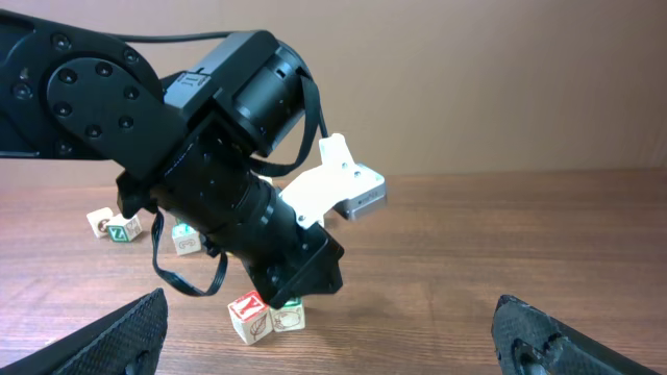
Depth check: which is nearer the camera, pixel 665,130 or pixel 561,243?
[A] pixel 665,130 [B] pixel 561,243
Answer: B
Find the depth of pixel 326,20.
[A] 1.173 meters [B] 5.582 meters [C] 2.558 meters [D] 0.537 meters
Answer: D
I wonder if pixel 346,53 is further away from the camera than pixel 640,329.
[A] Yes [B] No
Answer: A
Give me the direct distance from pixel 617,216 to pixel 639,110.
[A] 0.058 meters [B] 0.114 meters [C] 0.223 meters
Answer: C
Estimate the distance between the camera and pixel 639,110.
[A] 0.553 meters [B] 0.178 meters [C] 0.314 meters
Answer: A
